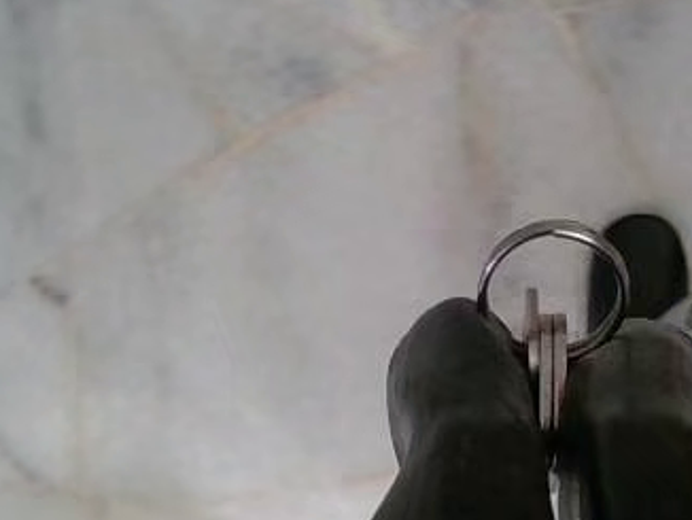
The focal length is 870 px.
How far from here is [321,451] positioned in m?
0.683

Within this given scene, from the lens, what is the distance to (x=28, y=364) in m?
0.744

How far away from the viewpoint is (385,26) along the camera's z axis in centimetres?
64.5

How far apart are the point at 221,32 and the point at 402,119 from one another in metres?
0.157

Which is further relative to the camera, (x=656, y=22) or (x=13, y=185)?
(x=13, y=185)

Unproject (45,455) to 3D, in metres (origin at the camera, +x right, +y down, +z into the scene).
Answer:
(-0.247, 0.164, 0.746)

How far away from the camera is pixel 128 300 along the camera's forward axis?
0.718m

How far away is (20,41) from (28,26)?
14 mm

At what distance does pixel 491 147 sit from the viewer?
2.067 feet

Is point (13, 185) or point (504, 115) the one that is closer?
point (504, 115)

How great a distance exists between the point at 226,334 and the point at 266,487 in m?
0.127

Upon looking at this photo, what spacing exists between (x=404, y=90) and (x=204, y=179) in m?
0.175

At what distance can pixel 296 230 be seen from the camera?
26.59 inches

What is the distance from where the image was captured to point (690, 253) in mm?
594

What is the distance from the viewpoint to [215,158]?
699 millimetres

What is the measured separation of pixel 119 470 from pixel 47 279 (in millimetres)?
166

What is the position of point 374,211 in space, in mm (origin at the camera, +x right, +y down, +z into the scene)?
(23, -36, 658)

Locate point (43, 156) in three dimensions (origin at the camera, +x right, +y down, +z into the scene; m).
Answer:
(-0.235, -0.080, 0.729)

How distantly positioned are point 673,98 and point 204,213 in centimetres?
36.8

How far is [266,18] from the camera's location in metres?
0.674
